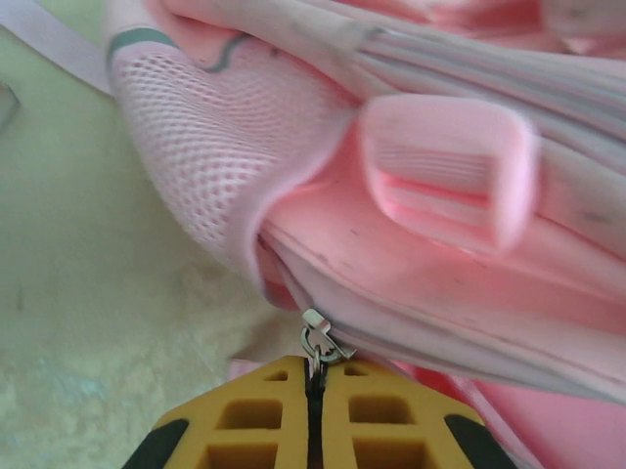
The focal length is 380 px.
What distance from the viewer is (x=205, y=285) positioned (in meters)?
0.22

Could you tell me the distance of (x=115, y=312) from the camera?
0.650ft

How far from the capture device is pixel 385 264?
0.260 feet

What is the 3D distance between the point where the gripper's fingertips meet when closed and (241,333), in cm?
13.2

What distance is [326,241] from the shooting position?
81 millimetres

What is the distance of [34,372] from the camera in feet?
0.59

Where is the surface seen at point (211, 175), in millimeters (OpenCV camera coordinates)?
(-22, -13, 86)

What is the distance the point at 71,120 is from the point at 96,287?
0.321 feet

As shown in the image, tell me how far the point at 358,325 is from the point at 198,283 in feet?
0.52

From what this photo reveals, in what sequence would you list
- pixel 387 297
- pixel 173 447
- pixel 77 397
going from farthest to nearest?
pixel 77 397 > pixel 387 297 > pixel 173 447

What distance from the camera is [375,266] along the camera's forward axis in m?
0.08

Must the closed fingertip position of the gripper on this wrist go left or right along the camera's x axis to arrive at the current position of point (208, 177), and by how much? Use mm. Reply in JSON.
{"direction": "left", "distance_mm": 24}

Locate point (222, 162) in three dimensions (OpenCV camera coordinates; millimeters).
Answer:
(-20, -16, 86)

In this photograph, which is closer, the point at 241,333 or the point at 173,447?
the point at 173,447

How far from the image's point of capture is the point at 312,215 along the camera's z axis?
8.3 cm

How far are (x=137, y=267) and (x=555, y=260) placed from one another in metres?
0.20

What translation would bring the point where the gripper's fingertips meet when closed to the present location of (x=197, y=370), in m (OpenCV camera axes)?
(-0.062, 0.038, 0.110)

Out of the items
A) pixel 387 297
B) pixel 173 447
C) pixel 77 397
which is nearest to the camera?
pixel 173 447

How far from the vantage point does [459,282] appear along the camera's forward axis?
0.08 m

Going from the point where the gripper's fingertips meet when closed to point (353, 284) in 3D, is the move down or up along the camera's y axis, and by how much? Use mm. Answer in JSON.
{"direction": "up", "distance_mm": 24}

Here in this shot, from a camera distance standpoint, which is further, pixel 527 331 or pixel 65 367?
pixel 65 367

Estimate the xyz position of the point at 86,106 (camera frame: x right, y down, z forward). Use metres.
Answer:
(-0.130, -0.075, 0.222)

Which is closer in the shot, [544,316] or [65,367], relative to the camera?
[544,316]

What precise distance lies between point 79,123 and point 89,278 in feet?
0.30

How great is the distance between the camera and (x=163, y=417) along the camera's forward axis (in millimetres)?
64
